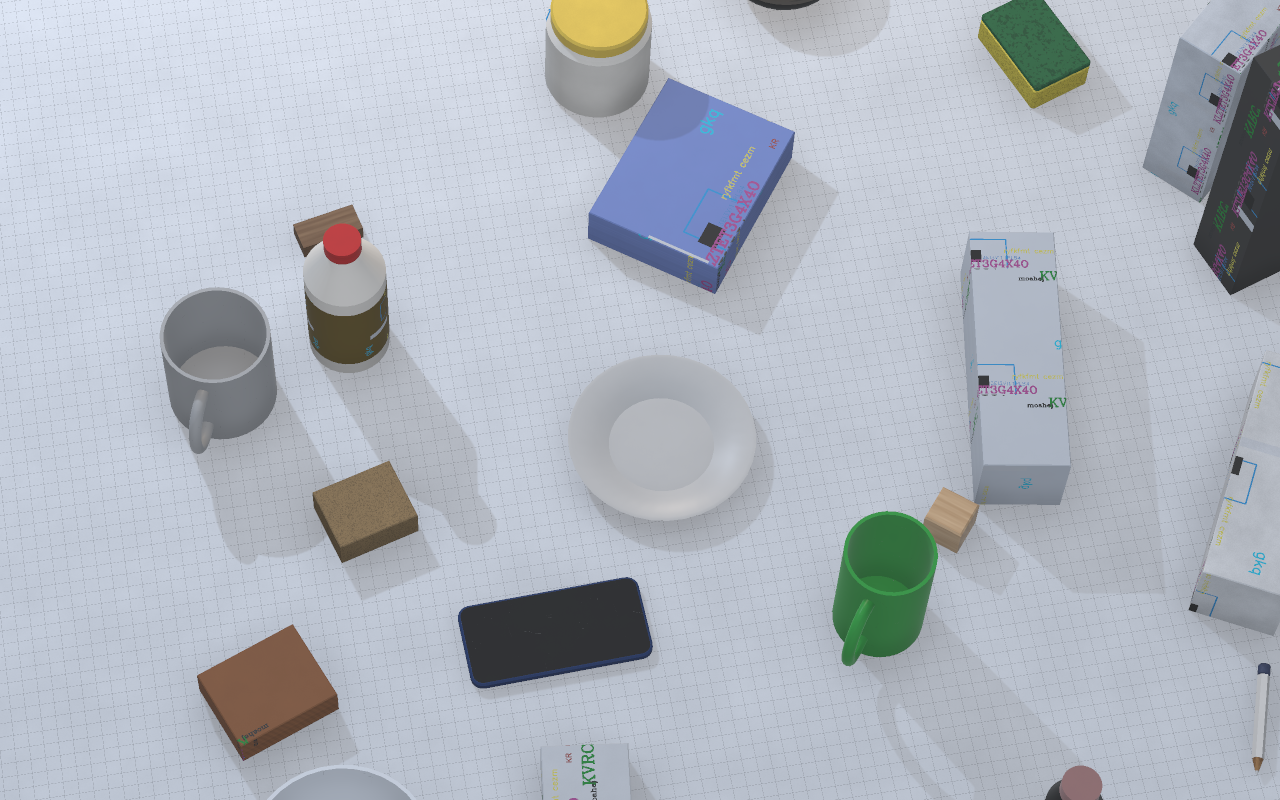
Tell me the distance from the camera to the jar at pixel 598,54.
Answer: Estimated at 299 cm.
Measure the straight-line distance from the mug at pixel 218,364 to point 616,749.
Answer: About 48 cm.
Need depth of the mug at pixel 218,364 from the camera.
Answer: 294 cm.
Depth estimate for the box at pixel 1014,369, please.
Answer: Close to 289 cm.
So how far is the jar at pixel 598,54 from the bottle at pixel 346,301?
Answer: Just about 32 cm.
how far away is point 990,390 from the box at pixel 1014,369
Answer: Just about 3 cm.
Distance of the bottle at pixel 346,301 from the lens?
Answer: 285 cm or so.
